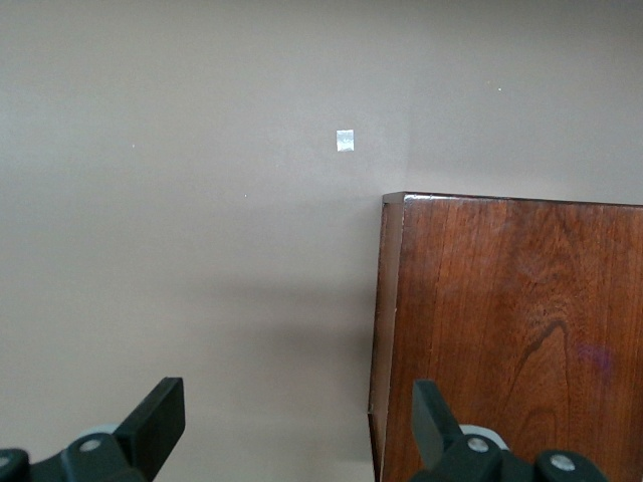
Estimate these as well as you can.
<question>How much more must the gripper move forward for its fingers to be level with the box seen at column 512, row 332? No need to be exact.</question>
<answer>205mm</answer>
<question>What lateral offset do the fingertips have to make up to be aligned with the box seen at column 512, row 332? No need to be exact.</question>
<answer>Right by 190mm</answer>
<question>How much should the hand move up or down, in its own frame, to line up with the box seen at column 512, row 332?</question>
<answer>Down by 40mm</answer>
